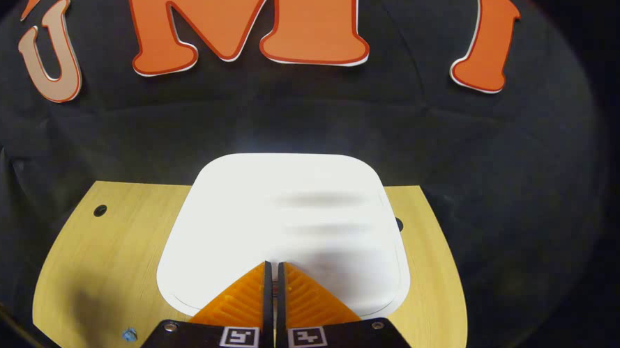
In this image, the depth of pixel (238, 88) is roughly 29.6 centimeters.
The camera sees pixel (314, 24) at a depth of 21.6 centimeters.
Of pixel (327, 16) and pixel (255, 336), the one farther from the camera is pixel (327, 16).
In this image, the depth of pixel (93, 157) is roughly 39.6 centimeters.
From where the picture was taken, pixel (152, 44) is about 19.7 centimeters away.
